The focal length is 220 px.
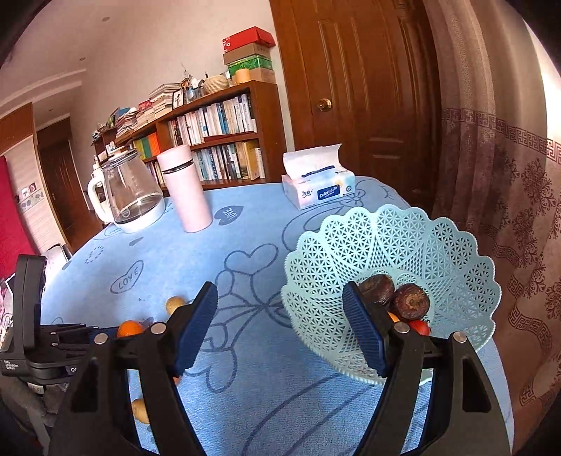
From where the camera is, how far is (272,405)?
0.13m

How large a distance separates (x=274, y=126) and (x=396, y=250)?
0.98 m

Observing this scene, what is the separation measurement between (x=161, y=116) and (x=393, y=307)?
1.54 meters

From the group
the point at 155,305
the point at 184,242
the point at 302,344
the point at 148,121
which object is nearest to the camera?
the point at 302,344

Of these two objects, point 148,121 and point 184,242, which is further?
point 148,121

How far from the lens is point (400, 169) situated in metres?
0.96

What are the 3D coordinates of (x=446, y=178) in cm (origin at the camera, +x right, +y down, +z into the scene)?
(66.4, -20.4, 64.2)

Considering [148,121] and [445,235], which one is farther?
[148,121]

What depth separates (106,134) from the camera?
1732 millimetres

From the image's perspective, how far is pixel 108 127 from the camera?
5.550 feet

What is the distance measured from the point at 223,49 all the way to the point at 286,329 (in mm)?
1399

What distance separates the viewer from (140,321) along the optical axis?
0.723 ft

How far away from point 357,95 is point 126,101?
209.0 centimetres

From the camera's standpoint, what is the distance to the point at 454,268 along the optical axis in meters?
0.18

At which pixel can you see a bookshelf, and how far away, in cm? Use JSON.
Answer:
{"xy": [210, 130], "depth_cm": 113.4}

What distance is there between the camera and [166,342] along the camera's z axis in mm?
67

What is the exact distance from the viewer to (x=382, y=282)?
18.1 cm

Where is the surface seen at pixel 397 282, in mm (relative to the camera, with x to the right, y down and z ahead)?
(135, 60, 213)
